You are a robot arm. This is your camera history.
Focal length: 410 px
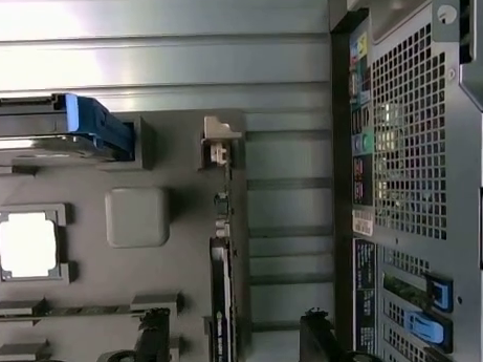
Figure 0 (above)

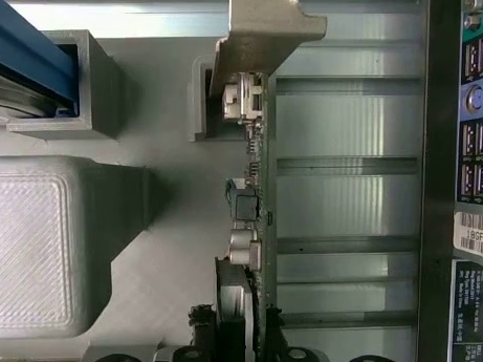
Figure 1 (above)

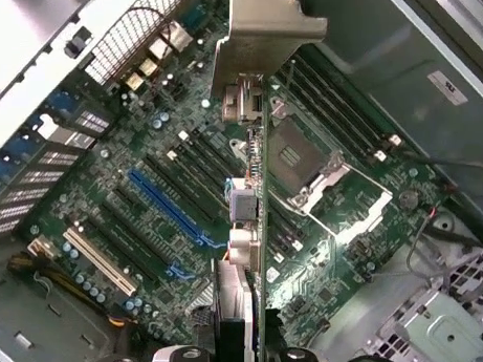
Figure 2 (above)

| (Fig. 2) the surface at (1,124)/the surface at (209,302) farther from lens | surface at (209,302) |
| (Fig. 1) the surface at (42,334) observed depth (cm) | 6.0 |
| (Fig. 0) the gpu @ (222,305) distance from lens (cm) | 26.0 |
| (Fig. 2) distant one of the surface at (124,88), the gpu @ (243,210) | surface at (124,88) |
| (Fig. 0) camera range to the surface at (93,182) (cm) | 32.6 |
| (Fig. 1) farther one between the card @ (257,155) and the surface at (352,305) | surface at (352,305) |
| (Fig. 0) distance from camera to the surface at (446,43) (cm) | 20.7 |
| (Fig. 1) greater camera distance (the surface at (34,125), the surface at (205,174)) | surface at (205,174) |
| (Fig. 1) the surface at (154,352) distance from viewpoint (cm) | 19.1 |
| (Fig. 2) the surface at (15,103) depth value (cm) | 23.6 |
